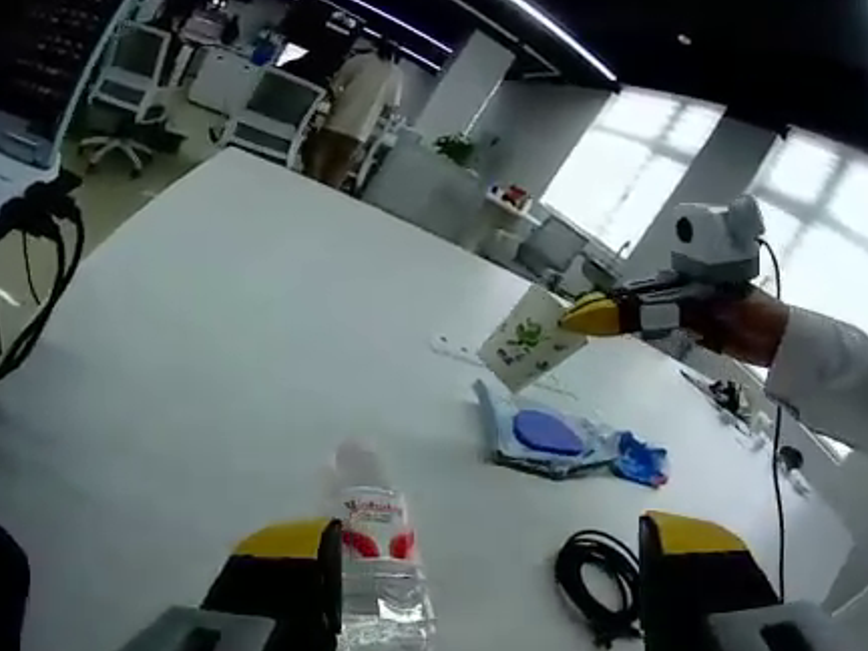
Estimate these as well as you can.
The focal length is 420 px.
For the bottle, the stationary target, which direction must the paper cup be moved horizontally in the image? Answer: Left.
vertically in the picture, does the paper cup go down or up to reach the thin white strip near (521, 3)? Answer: Up.
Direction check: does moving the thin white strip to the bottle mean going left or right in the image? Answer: Left.
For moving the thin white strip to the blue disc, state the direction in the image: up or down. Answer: Down.
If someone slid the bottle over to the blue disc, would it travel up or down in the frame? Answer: Up.
